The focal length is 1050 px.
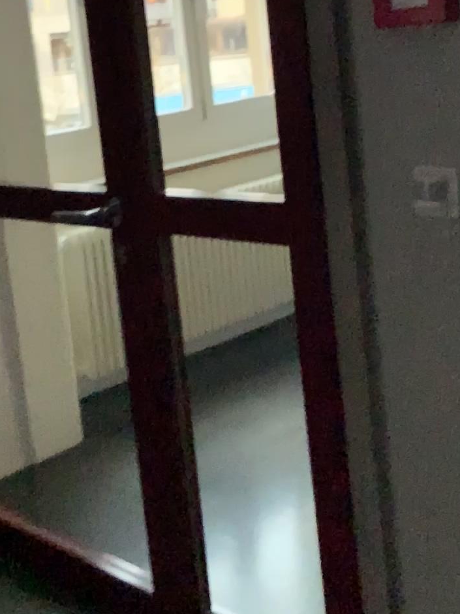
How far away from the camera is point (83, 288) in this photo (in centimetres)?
402

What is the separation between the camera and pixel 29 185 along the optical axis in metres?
3.65

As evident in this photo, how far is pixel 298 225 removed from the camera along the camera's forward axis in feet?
6.39

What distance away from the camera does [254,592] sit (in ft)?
8.98

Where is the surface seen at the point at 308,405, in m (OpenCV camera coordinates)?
(0.14, 0.18, 1.99)

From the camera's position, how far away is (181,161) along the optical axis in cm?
460

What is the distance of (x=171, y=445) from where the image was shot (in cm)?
239

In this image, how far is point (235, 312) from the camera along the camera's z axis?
4.72m

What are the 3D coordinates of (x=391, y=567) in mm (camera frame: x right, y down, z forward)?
(297, 476, 2029)

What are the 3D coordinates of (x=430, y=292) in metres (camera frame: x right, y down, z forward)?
(0.34, -0.02, 1.79)

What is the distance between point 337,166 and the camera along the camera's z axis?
1812 mm

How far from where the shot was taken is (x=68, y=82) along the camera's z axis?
4.47 metres
